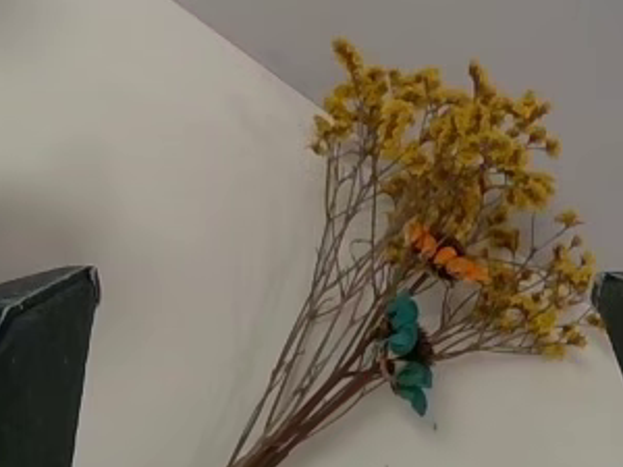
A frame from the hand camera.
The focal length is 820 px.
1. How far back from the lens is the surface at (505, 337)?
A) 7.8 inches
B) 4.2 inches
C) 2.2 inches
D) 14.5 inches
D
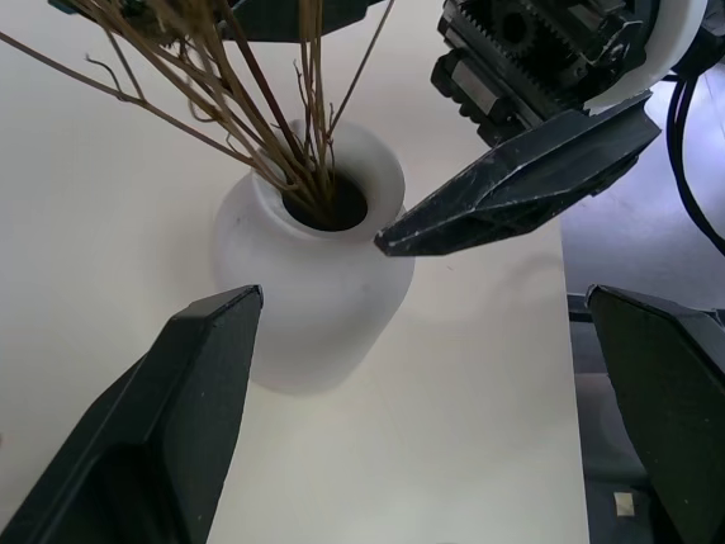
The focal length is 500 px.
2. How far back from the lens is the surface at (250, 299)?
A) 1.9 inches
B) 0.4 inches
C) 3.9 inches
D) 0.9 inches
C
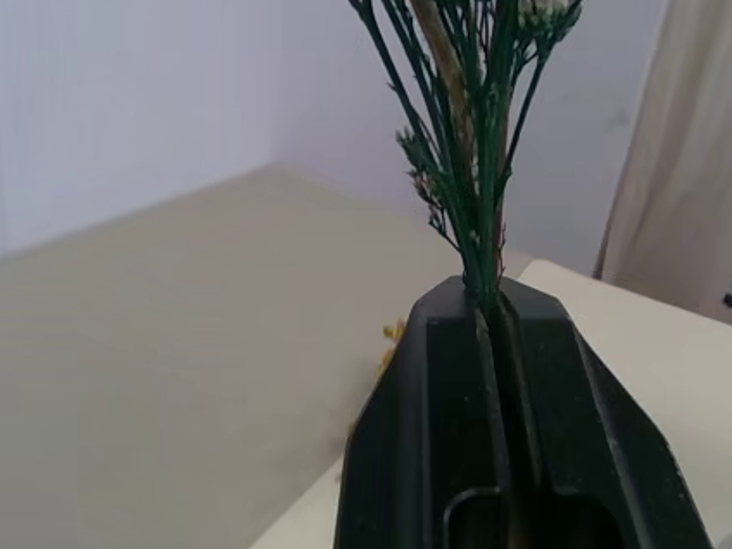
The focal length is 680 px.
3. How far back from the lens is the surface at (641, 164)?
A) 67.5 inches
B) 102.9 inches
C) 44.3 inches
C
